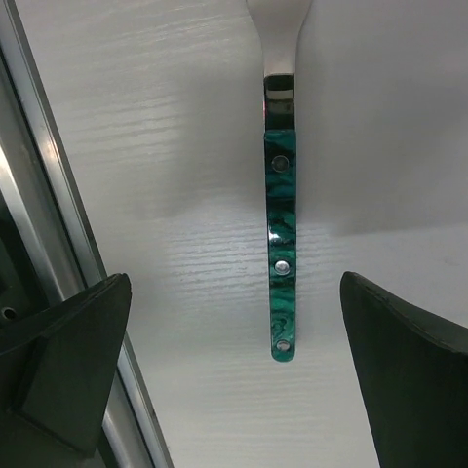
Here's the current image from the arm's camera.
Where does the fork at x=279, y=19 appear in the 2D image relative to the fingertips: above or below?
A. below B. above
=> B. above
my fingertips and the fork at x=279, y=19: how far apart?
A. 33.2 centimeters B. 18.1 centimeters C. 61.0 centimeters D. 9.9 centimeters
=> D. 9.9 centimeters
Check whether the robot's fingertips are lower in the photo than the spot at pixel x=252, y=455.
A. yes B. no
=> B. no
